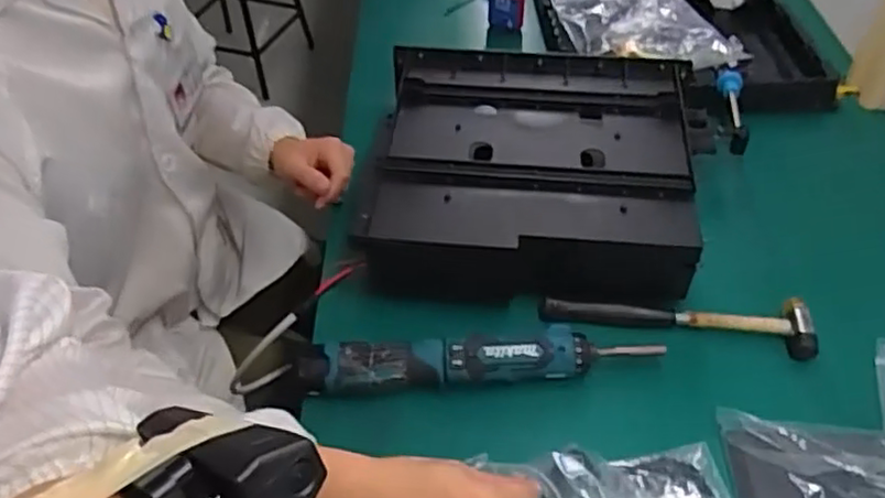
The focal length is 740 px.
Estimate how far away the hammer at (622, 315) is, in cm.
71.8
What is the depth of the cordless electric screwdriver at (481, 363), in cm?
67.0
